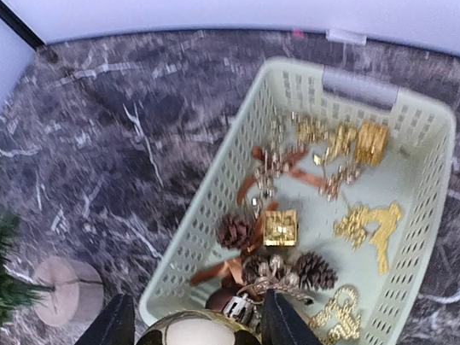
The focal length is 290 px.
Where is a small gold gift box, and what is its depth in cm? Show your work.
Location: (282, 223)
Edge pixels: (264, 228), (297, 228)
Span in the image = 297 − 264 = 33 px
Actual span ≈ 3.2 cm
Distance = focal length × actual span / span in the image = 290 × 3.2 / 33 = 28.1 cm
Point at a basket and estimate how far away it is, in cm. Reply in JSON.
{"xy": [410, 177], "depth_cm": 26.8}
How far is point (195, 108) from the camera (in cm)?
41.5
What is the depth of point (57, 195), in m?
0.448
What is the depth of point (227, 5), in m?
0.449
